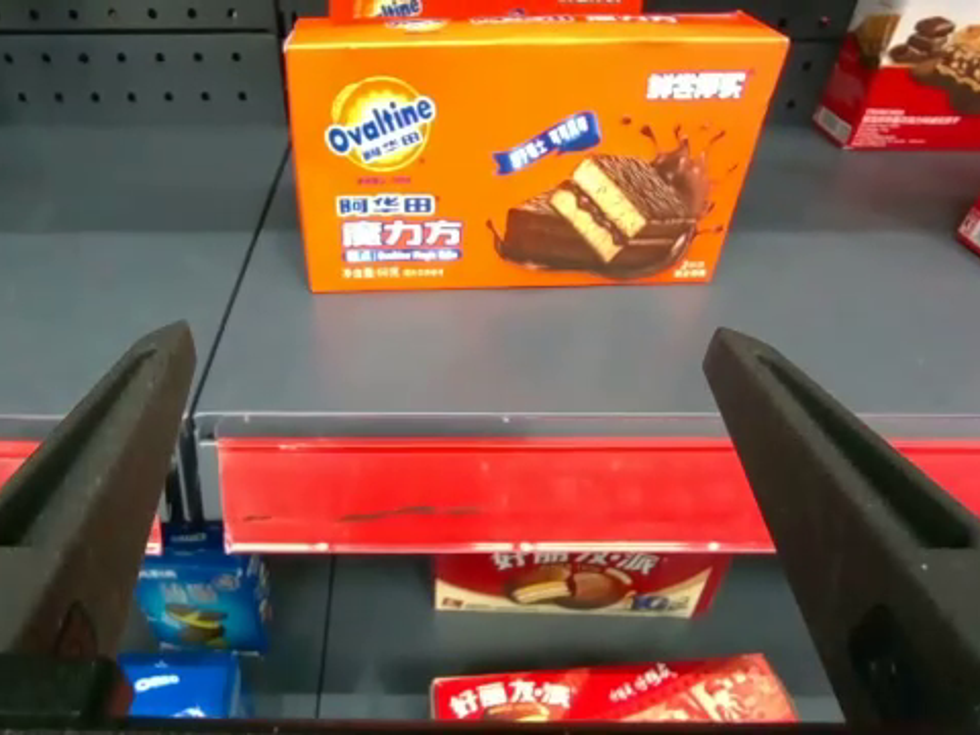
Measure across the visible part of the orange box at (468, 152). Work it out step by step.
Actual size ≈ 17.4 cm
Opposite edges: (294, 155), (751, 149)
Size in pixels = √((751 − 294)² + (155 − 149)²) = 457 px
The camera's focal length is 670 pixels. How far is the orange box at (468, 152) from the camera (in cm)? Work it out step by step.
Distance from the camera = focal length × actual size ÷ size in pixels = 670 × 17.4 ÷ 457 = 25.5 cm
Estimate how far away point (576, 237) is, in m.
0.278
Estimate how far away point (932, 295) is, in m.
0.293
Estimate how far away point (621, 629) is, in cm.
60.9
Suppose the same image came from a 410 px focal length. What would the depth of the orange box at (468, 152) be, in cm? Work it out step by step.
Distance from the camera = focal length × actual size ÷ size in pixels = 410 × 17.4 ÷ 457 = 15.6 cm
